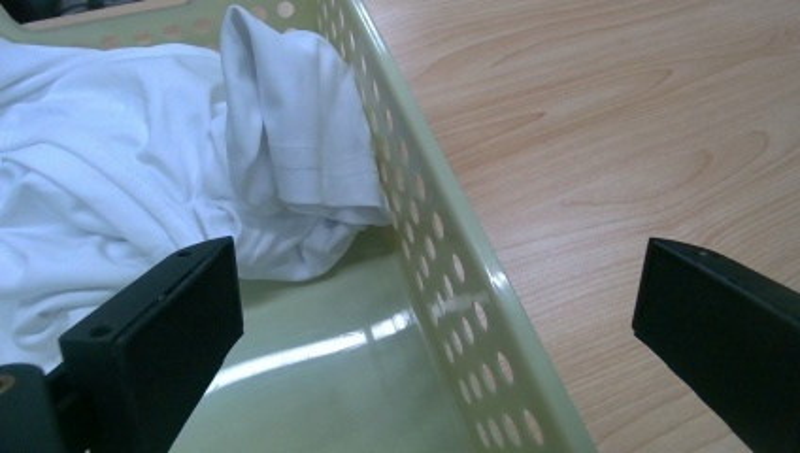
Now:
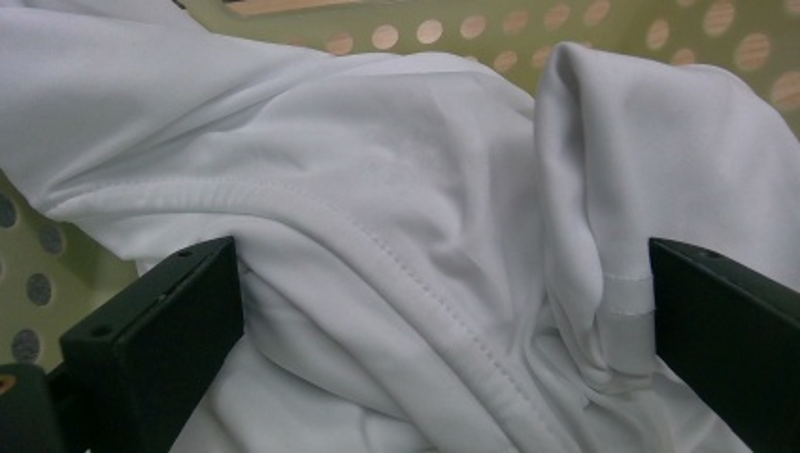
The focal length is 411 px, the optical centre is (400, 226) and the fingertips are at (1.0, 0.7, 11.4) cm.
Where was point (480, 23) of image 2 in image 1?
[207, 23]
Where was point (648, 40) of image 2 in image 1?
[316, 22]
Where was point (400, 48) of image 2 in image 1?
[152, 42]
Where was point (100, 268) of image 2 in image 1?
out of view
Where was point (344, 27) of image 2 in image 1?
[110, 32]
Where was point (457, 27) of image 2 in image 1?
[191, 26]
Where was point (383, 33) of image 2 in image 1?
[141, 33]
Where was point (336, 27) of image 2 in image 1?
[104, 32]
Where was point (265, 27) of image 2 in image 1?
[51, 36]
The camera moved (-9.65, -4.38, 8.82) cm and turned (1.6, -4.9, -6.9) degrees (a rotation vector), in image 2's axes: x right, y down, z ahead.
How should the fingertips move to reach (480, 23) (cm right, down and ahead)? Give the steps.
Match in image 1: (207, 23)
Lens distortion: small
Corrected for the turn = (207, 23) rotated by (-1.6, 4.9, 6.9) degrees = (274, 25)
Parallax in x = 274 - 480 = -206 px
Pixels from centre = 274 - 400 = -126 px
Depth = (focal length * move right - pixels from centre * move ahead) / parallax = (411 * (-9.65) - (-126) * 8.82) / (-206) = (-3966.15 - (-1111.32)) / (-206) = -2854.83 / (-206) = 13.9 cm
Right of the camera = (x - centre x) * depth / focal length = (480 - 400) * 13.9 / 411 = 2.7 cm
Down from the camera = (y - centre y) * depth / focal length = (23 - 226) * 13.9 / 411 = -6.9 cm
Offset = (right, down, depth) - fingertips = (2.7, -6.9, 13.9) - (1.0, 0.7, 11.4) = (1.7, -7.6, 2.5) cm
If I closed now, would that point be between the fingertips? no
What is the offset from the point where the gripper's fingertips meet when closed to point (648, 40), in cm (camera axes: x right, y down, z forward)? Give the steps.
Match in image 1: (316, 22)
Lens distortion: small
Corrected for the turn = (316, 22) rotated by (-1.6, 4.9, 6.9) degrees = (377, 32)
Parallax in x = 377 - 648 = -271 px
Pixels from centre = 377 - 400 = -23 px
Depth = (focal length * move right - pixels from centre * move ahead) / parallax = (411 * (-9.65) - (-23) * 8.82) / (-271) = (-3966.15 - (-202.86)) / (-271) = -3763.29 / (-271) = 13.9 cm
Right of the camera ~ 8.5 cm
Down from the camera ~ -6.4 cm
Offset = (right, down, depth) - fingertips = (8.5, -6.4, 13.9) - (1.0, 0.7, 11.4) = (7.5, -7.1, 2.5) cm
If I closed now, would that point be between the fingertips? no
